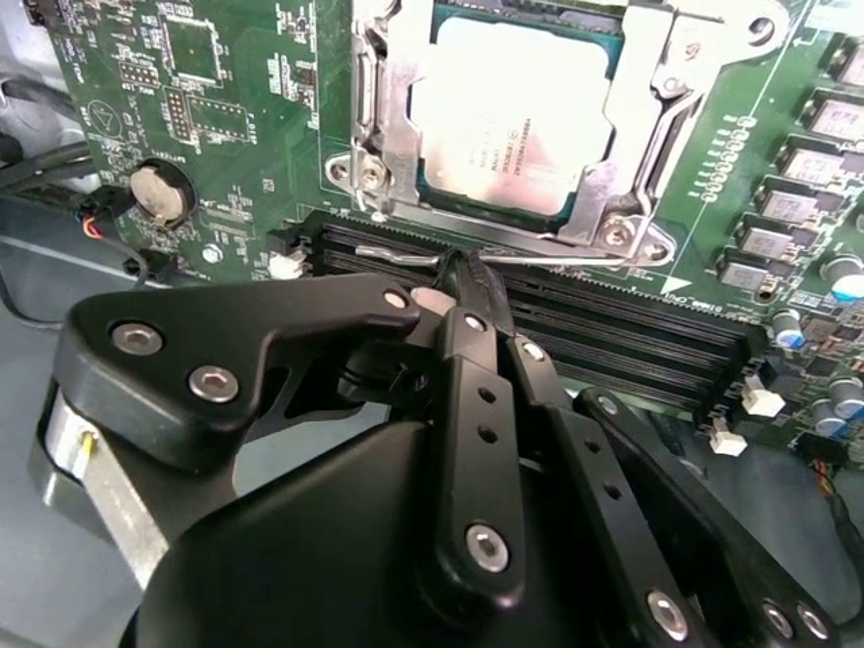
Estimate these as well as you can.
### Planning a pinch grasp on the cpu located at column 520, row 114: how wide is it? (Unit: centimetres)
Around 4.9 centimetres across.

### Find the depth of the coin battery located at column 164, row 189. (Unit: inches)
7.1 inches from the camera.

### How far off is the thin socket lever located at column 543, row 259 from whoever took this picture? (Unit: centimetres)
Its depth is about 16.0 centimetres.

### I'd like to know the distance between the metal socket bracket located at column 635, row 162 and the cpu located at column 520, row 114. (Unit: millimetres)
31 millimetres or so.

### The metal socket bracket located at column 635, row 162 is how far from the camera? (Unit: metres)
It's about 0.130 metres away.

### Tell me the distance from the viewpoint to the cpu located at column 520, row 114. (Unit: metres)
I'd say 0.128 metres.

